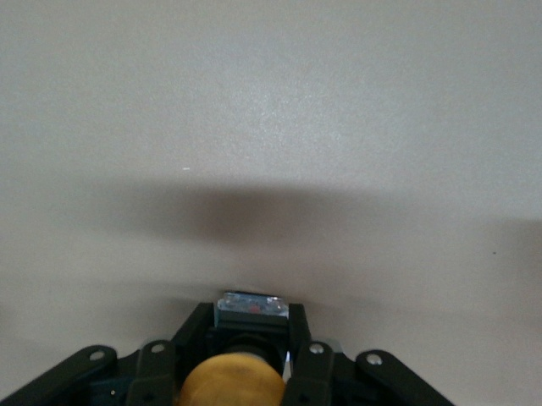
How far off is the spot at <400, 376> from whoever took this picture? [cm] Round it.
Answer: It's roughly 10 cm from the lens.
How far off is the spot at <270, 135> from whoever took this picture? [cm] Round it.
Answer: It's roughly 18 cm from the lens.
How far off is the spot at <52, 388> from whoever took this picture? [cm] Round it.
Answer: It's roughly 10 cm from the lens.
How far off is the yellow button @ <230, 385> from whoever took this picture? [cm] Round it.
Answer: It's roughly 11 cm from the lens.
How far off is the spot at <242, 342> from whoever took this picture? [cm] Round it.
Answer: It's roughly 13 cm from the lens.
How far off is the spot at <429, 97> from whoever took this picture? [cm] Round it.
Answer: It's roughly 17 cm from the lens.
